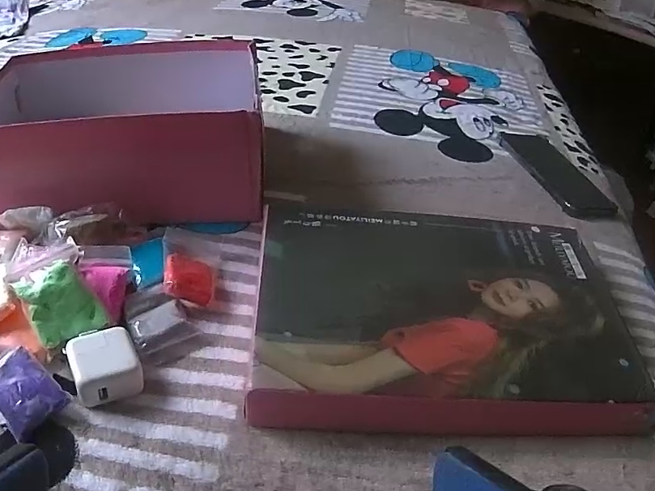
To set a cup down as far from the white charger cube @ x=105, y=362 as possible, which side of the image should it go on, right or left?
Right.
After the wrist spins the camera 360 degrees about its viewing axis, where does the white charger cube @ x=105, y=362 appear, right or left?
Left.
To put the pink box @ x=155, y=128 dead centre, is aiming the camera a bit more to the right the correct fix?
No.
